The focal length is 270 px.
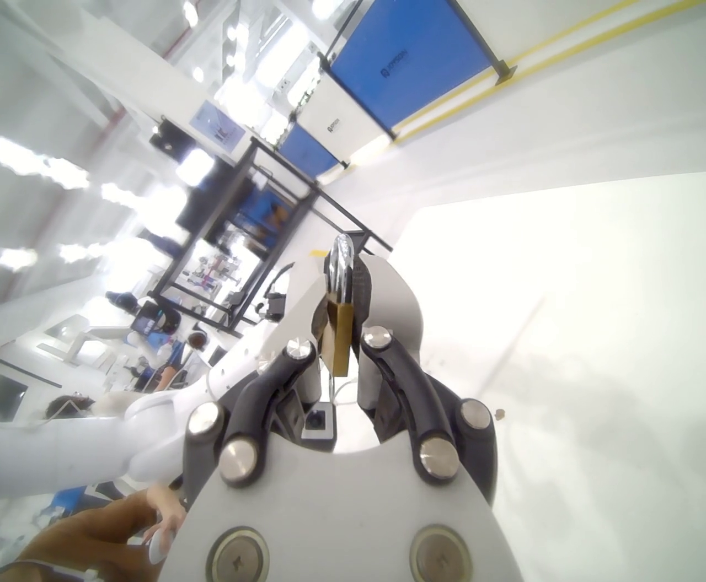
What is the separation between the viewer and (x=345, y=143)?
3.678 meters

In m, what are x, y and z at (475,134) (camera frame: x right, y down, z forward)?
(0.913, -1.039, 1.822)

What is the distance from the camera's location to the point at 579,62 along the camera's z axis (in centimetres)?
131.0

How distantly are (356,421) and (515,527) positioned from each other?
11.39 inches

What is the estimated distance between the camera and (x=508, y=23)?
62.04 inches

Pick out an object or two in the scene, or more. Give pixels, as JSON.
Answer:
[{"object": "shackle", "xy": [342, 266]}]

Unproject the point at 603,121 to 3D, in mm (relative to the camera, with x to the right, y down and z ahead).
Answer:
(1131, -703, 1057)

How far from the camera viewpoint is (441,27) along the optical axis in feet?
5.933

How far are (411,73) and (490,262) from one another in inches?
102.64

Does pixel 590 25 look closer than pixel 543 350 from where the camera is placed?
No

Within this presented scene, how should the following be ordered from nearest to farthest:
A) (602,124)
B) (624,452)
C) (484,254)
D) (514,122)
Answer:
(624,452) → (484,254) → (602,124) → (514,122)

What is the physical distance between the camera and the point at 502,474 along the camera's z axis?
28.0 cm

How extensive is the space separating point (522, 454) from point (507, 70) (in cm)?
253.0

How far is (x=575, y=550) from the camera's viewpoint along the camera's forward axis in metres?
0.202

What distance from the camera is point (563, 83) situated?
1337 mm

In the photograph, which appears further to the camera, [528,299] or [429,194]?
[429,194]

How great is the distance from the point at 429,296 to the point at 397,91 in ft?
9.143

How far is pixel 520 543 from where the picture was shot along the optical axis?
0.235m
